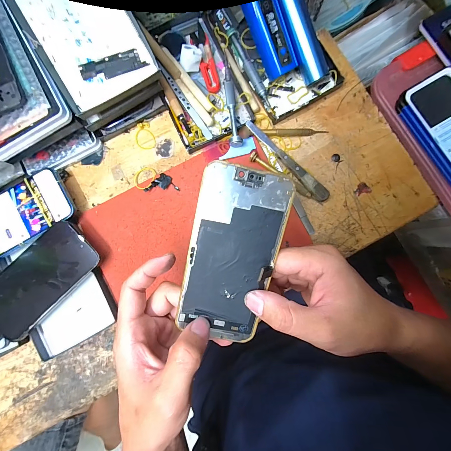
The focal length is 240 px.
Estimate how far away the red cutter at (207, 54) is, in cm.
32.4
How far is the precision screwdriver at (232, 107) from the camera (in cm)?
31.3
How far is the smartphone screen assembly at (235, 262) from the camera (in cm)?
19.2
